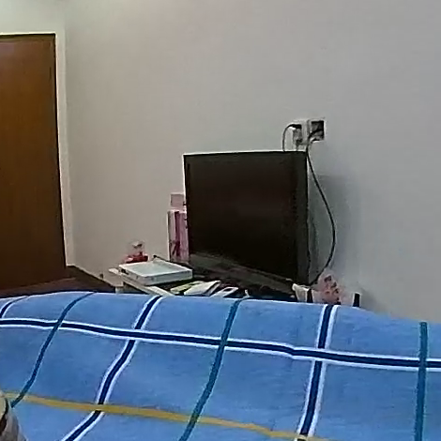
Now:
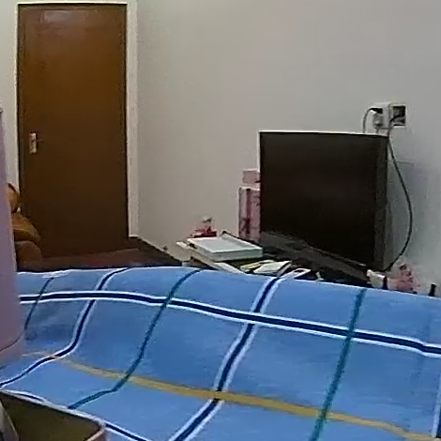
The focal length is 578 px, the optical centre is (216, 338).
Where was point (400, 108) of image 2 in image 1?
[318, 123]
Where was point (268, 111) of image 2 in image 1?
[194, 133]
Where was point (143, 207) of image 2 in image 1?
[78, 236]
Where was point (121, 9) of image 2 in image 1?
[49, 39]
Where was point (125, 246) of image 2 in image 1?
[63, 275]
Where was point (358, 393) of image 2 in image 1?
[229, 398]
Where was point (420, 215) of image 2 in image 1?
[343, 226]
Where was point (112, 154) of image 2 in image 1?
[45, 184]
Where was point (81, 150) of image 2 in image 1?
[14, 182]
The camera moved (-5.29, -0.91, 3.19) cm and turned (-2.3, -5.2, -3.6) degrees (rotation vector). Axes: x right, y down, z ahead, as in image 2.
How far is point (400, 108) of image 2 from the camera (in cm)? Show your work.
Same point in image 1: (318, 123)
Lens distortion: too large to triangulate
Depth: about 175.6 cm
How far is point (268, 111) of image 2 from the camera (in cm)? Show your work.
Same point in image 1: (194, 133)
Lens distortion: too large to triangulate
Depth: about 253.3 cm
